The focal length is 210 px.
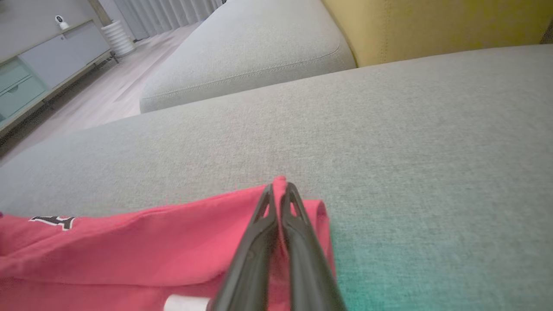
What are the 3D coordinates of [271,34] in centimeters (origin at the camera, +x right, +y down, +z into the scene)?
(-1.5, -34.9, 52.9)

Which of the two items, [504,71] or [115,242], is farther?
[504,71]

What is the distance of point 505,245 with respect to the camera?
0.110 metres

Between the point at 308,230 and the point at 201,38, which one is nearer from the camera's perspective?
the point at 308,230

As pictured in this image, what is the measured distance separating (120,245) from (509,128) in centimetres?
30.8

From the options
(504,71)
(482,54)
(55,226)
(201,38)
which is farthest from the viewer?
(201,38)

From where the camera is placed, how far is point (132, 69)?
2.166 meters

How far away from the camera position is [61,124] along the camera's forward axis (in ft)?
5.150

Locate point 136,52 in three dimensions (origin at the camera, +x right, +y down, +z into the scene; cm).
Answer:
(-185.5, -160.2, 274.4)

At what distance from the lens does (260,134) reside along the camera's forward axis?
22.0 centimetres

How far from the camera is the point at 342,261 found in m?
0.123

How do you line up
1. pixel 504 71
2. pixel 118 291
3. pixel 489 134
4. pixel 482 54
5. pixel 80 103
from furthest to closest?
pixel 80 103 → pixel 482 54 → pixel 504 71 → pixel 489 134 → pixel 118 291

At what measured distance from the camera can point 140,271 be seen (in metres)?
0.138

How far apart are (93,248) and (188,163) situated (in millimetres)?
102

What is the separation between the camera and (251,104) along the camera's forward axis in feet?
0.915

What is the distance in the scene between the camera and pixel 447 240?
0.118 m

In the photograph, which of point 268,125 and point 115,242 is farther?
point 268,125

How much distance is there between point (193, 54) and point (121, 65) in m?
2.640

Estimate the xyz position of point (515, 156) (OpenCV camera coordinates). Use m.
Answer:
(0.169, -0.012, 0.142)

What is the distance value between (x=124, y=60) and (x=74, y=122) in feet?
5.072

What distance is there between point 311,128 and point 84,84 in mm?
3163

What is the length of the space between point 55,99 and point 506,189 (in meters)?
3.298

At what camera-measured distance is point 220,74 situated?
491 millimetres
